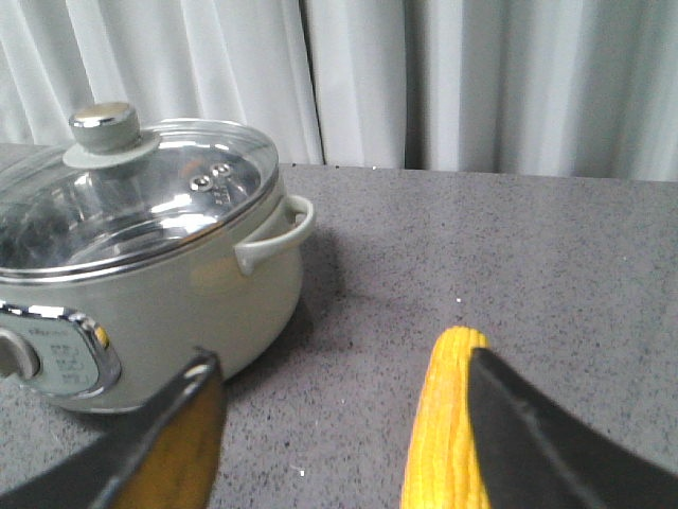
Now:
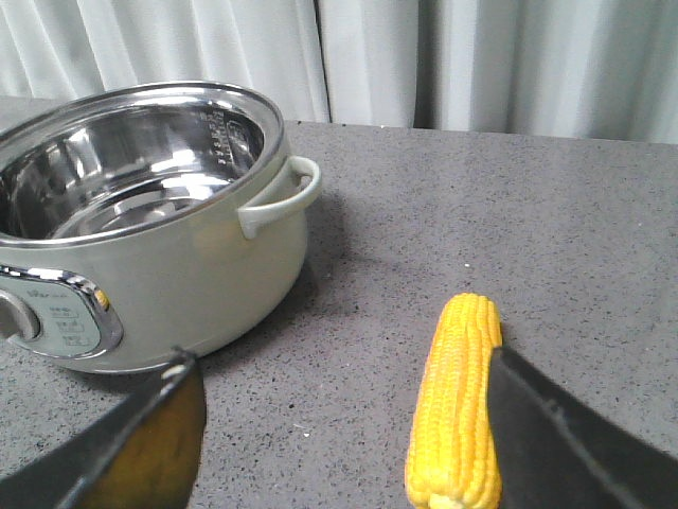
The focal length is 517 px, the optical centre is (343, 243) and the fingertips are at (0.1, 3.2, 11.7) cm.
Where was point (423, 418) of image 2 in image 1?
[417, 451]
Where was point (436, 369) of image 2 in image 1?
[430, 402]
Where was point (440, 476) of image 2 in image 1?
out of view
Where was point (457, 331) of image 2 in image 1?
[449, 364]
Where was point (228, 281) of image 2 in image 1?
[224, 317]
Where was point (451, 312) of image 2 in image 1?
[443, 345]
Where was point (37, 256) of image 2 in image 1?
[38, 293]
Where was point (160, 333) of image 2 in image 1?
[157, 370]
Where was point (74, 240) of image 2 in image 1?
[75, 277]
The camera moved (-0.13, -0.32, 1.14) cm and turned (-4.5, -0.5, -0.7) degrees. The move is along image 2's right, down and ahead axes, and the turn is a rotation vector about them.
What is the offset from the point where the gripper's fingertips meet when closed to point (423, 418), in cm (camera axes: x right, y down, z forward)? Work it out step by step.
Same point in image 1: (417, 451)
Lens distortion: small
With the camera's turn undone = (417, 451) rotated by (4.5, 0.5, 0.7) degrees = (417, 406)
Disparity in y = 406 − 418 = -12 px
Pixels from centre = 406 − 243 = 163 px
Depth = (focal length × move down − pixels from centre × move ahead) / disparity = (517 × (-0.32) − 163 × 1.14) / (-12) = (-165.44 − 185.82) / (-12) = -351.26 / (-12) = 29.3 cm
Right of the camera = (x − centre x) × depth / focal length = (423 − 343) × 29.3 / 517 = 4.5 cm
Down from the camera = (y − centre y) × depth / focal length = (418 − 243) × 29.3 / 517 = 9.9 cm
From the fingertips = (right, down, depth) − fingertips = (4.5, 9.9, 29.3) − (0.1, 3.2, 11.7) = (4.4, 6.7, 17.6) cm
If I closed now, would that point be between the fingertips? no
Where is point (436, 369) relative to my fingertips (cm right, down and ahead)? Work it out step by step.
Same point in image 1: (430, 402)
Lens distortion: small
With the camera's turn undone = (430, 402) rotated by (4.5, 0.5, 0.7) degrees = (431, 360)
Disparity in y = 360 − 369 = -9 px, too small to triangulate
Estimated depth ≈ 31.4 cm
Right of the camera = (x − centre x) × depth / focal length = (436 − 343) × 31.4 / 517 = 5.6 cm
Down from the camera = (y − centre y) × depth / focal length = (369 − 243) × 31.4 / 517 = 7.7 cm
From the fingertips = (right, down, depth) − fingertips = (5.6, 7.7, 31.4) − (0.1, 3.2, 11.7) = (5.5, 4.5, 19.7) cm
If I closed now, would that point be between the fingertips? no
